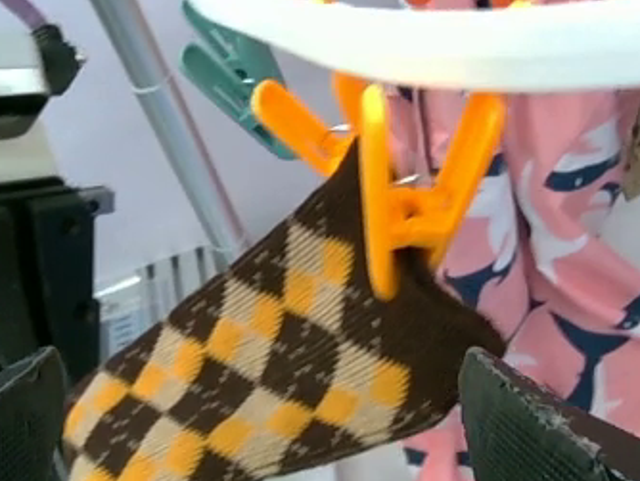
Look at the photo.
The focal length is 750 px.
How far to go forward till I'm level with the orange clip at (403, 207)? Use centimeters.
Approx. 3.7 centimetres.
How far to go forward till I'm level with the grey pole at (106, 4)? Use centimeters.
Approx. 22.5 centimetres.
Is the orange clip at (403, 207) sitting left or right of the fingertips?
I'd say right.
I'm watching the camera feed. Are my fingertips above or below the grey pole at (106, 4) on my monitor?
In the photo, the fingertips are below the grey pole at (106, 4).
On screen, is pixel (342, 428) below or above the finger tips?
Pixel (342, 428) appears below the finger tips in the photo.
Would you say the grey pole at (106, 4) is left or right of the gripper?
For the grey pole at (106, 4), it's left.
